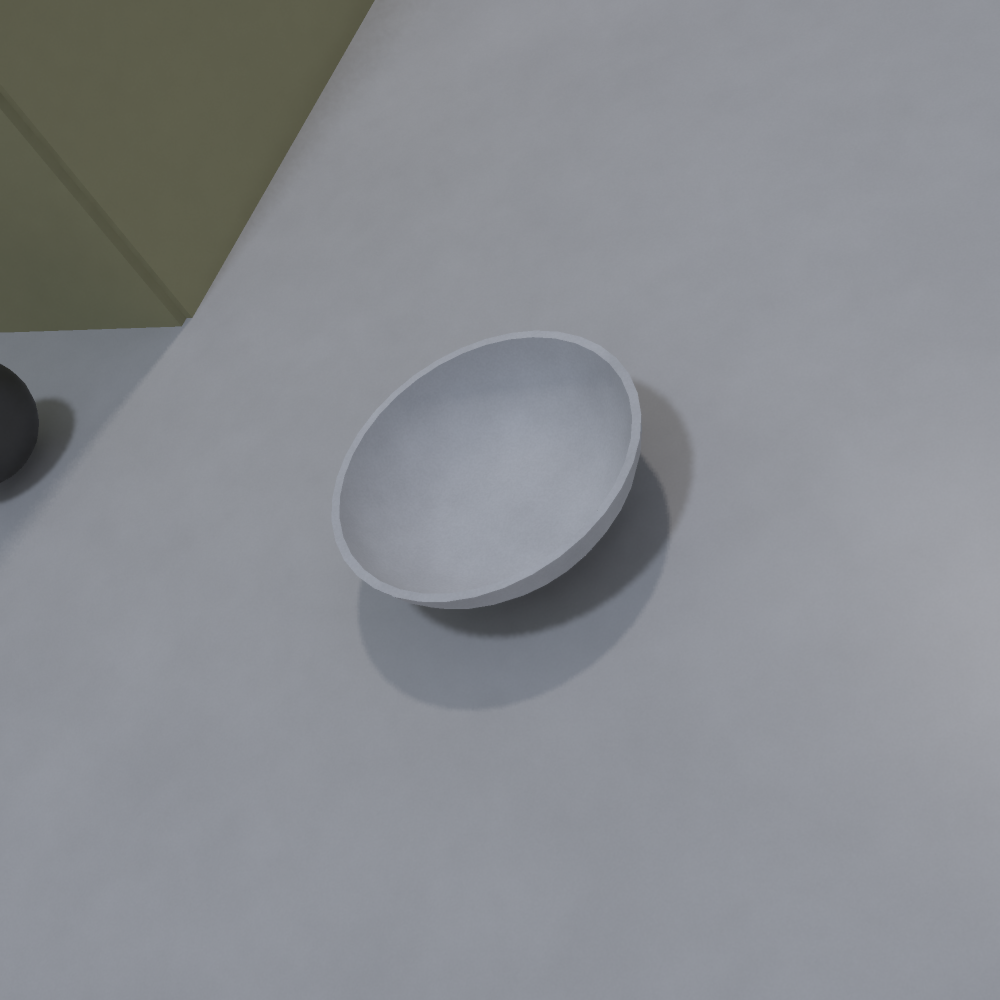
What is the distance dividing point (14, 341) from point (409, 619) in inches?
12.39

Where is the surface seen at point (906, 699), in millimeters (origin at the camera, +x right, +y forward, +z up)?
(110, 403, -54)

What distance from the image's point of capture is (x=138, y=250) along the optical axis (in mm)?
628

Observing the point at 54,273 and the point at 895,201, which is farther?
the point at 54,273

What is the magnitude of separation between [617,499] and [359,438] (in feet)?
0.350

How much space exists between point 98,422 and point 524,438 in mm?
219

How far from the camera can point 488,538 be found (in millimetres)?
497

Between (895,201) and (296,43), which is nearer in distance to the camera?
(895,201)

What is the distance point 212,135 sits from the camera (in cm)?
66.4

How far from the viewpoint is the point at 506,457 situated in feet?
1.696

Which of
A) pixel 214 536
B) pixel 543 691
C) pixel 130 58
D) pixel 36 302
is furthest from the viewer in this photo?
pixel 36 302

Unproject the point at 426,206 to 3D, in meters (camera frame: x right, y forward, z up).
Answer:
(-0.031, 0.634, 0.125)

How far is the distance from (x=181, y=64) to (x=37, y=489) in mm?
194

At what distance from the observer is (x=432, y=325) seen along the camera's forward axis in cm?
58.4

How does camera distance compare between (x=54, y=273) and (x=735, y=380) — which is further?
(x=54, y=273)

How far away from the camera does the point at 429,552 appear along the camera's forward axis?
1.647 ft

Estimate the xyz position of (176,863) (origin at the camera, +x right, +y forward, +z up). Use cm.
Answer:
(-10.3, 47.5, -11.6)

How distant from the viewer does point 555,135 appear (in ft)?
2.054

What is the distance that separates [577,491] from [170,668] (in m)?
0.160

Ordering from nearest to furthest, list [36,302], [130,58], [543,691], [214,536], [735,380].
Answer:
[543,691]
[735,380]
[214,536]
[130,58]
[36,302]

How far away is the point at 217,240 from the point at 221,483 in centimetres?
14.3

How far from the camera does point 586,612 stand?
466 mm

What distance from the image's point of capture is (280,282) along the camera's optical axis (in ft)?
2.118
